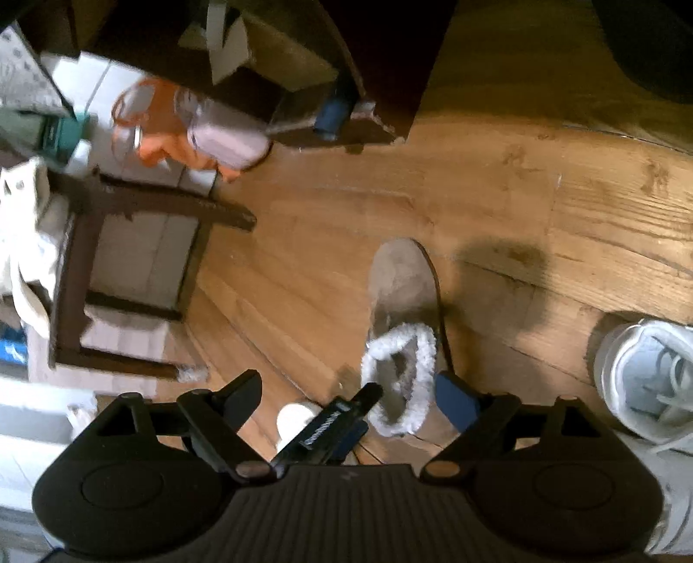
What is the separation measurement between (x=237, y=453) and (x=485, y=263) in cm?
32.5

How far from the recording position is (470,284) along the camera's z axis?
33.8 centimetres

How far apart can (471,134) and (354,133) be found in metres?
0.184

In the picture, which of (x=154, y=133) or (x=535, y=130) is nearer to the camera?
(x=535, y=130)

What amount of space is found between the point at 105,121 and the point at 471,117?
966mm

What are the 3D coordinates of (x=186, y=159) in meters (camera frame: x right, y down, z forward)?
(-0.442, -0.375, 0.754)

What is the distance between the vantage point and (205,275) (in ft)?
2.965

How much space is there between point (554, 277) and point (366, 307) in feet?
0.807

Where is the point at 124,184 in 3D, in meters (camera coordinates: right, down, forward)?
(-0.633, -0.319, 0.722)

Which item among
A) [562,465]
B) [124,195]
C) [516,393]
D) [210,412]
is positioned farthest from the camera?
[124,195]

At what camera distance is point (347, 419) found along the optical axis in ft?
0.690

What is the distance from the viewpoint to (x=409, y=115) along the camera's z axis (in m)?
0.422

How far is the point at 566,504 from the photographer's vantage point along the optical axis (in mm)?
39

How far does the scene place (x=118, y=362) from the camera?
60.0 cm

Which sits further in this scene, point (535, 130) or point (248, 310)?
point (248, 310)

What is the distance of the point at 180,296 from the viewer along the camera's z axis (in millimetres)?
1054

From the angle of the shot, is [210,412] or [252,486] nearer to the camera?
[252,486]

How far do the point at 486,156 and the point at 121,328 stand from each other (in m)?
1.227

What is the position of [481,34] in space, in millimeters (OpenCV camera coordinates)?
(210, -413, 355)

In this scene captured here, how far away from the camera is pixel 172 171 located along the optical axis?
86.2 cm

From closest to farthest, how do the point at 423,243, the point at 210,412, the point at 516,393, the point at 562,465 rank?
the point at 562,465 < the point at 210,412 < the point at 516,393 < the point at 423,243

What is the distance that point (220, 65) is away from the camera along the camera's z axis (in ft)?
1.372

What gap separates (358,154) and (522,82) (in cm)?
29.0
